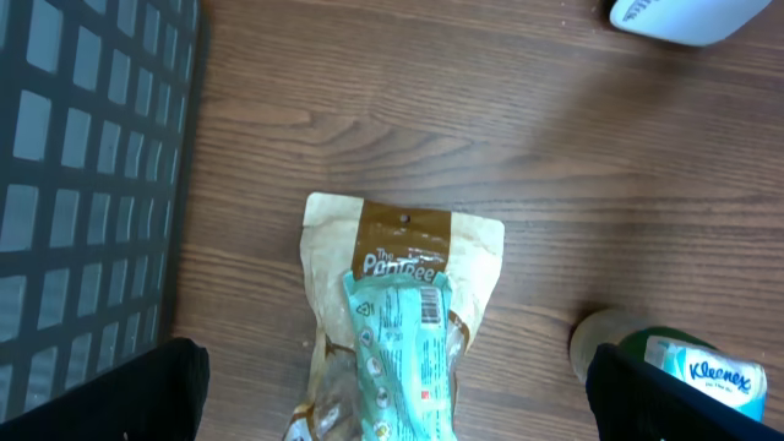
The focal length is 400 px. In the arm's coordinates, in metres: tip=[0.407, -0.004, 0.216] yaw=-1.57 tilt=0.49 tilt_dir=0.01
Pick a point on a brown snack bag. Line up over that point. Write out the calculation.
Brown snack bag: at (404, 265)
Spot straight below the gripper: (393, 280)
Offset right in the image ~ 0.008 m
Offset up in the image ~ 0.010 m
Image right, in the arm's axes = (cos(yaw), sin(yaw)) = (cos(-1.57), sin(-1.57)) = (0.001, -1.000)
Image up, in the arm's axes = (-sin(yaw), cos(yaw)) = (1.000, 0.001)
Move = offset right * image right + offset up * image up = 0.008 * (0.001, -1.000) + 0.010 * (1.000, 0.001) = (0.010, -0.008) m
New position = tip + move = (0.407, -0.004) + (0.010, -0.008) = (0.417, -0.012) m
Length of the move = sqrt(0.010**2 + (-0.008)**2) = 0.013 m
Lined up already (within 0.02 m)? 0.013 < 0.02, so yes
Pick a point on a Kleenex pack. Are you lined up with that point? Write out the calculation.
Kleenex pack: at (703, 366)
Spot straight below the gripper: (393, 280)
Offset right in the image ~ 0.160 m
Offset up in the image ~ -0.036 m
Image right, in the arm's axes = (cos(yaw), sin(yaw)) = (cos(-1.57), sin(-1.57)) = (0.001, -1.000)
Image up, in the arm's axes = (-sin(yaw), cos(yaw)) = (1.000, 0.001)
Move = offset right * image right + offset up * image up = 0.160 * (0.001, -1.000) + (-0.036) * (1.000, 0.001) = (-0.036, -0.160) m
New position = tip + move = (0.407, -0.004) + (-0.036, -0.160) = (0.371, -0.164) m
Length of the move = sqrt((-0.036)**2 + (-0.160)**2) = 0.164 m
Lined up (within 0.02 m)? 0.164 >= 0.02, so no
